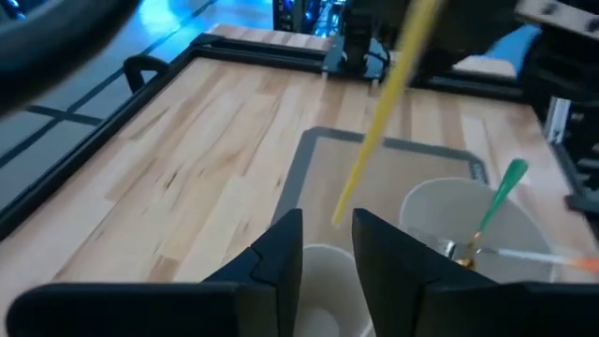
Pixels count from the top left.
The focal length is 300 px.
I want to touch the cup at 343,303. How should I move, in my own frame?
Right: 2.7 cm / down: 14.6 cm / forward: 11.5 cm
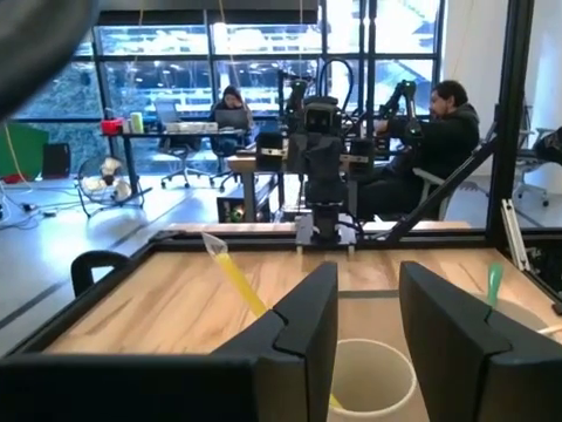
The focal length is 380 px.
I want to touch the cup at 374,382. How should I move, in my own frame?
Right: 2.1 cm / down: 19.1 cm / forward: 16.0 cm
